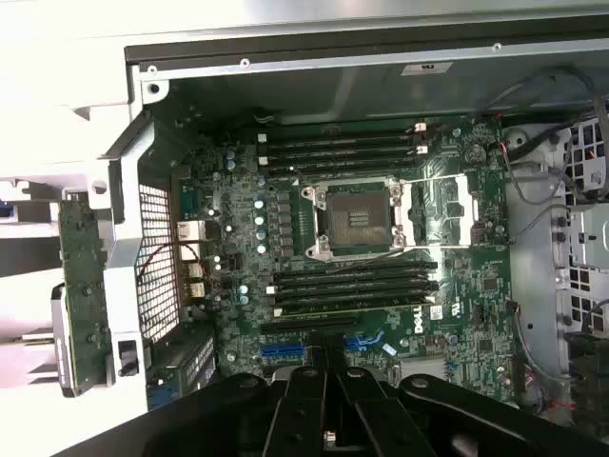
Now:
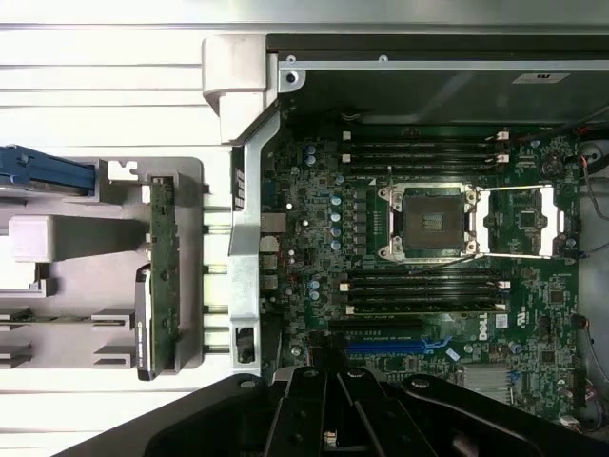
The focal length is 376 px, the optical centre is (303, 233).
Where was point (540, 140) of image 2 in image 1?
[460, 129]
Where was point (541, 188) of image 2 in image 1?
[457, 177]
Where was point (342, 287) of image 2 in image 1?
[268, 289]
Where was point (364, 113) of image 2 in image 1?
[278, 114]
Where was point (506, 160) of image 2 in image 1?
[425, 151]
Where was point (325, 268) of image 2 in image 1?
[254, 271]
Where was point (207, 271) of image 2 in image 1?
hidden
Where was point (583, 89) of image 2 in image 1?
[477, 77]
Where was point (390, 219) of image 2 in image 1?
[315, 218]
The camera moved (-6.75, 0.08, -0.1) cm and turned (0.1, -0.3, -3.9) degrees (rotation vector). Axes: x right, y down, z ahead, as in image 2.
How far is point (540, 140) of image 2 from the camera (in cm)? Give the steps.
In image 1: (460, 129)
Lens distortion: small
Without the rotation = (460, 129) rotated by (-0.1, 0.3, 3.9) degrees = (469, 140)
Shift in x = 469 − 540 = -71 px
Pixels from centre = 469 − 303 = 166 px
Depth = (focal length × move right − pixels from centre × move ahead) ÷ shift = (376 × (-6.75) − 166 × (-0.1)) ÷ (-71) = (-2538 − (-16.6)) ÷ (-71) = -2521.4 ÷ (-71) = 35.5 cm
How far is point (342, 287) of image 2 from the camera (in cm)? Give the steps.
In image 1: (268, 289)
Lens distortion: small
Without the rotation = (268, 289) rotated by (-0.1, 0.3, 3.9) degrees = (266, 287)
Shift in x = 266 − 342 = -76 px
Pixels from centre = 266 − 303 = -37 px
Depth = (focal length × move right − pixels from centre × move ahead) ÷ shift = (376 × (-6.75) − (-37) × (-0.1)) ÷ (-76) = (-2538 − 3.7) ÷ (-76) = -2541.7 ÷ (-76) = 33.4 cm
